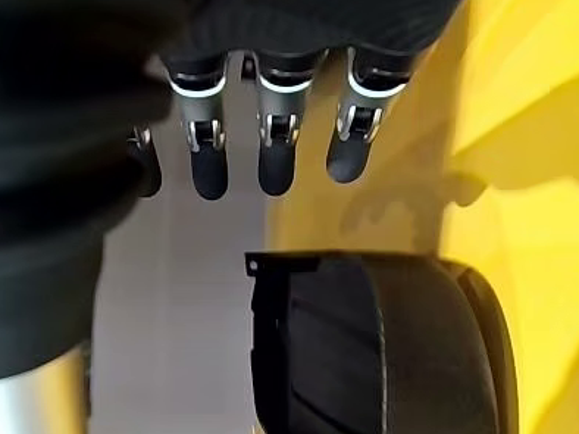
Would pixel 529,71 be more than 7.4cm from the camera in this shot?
yes

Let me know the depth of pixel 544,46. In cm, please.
approx. 16.8cm

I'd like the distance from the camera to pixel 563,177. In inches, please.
approx. 6.3in

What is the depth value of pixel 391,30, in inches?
approx. 3.3in

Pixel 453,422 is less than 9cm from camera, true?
no

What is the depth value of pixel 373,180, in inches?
approx. 11.9in

